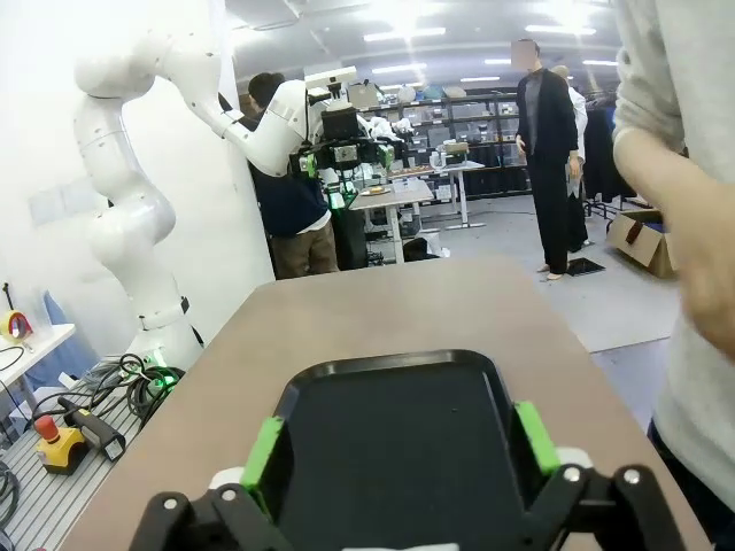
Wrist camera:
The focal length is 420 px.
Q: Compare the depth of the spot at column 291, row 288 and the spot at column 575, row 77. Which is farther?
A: spot at column 575, row 77
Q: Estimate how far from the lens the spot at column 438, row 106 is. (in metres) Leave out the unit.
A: 5.32
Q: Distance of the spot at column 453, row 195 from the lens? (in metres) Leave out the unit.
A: 5.75
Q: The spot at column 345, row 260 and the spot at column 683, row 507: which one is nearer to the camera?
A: spot at column 683, row 507
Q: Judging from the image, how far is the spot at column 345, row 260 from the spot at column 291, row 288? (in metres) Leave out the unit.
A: 2.01
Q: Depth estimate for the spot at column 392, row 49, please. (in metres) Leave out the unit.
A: 4.98
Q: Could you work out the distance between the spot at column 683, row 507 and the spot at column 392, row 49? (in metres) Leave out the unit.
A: 5.84
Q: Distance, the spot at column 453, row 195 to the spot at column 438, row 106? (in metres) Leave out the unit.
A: 1.29
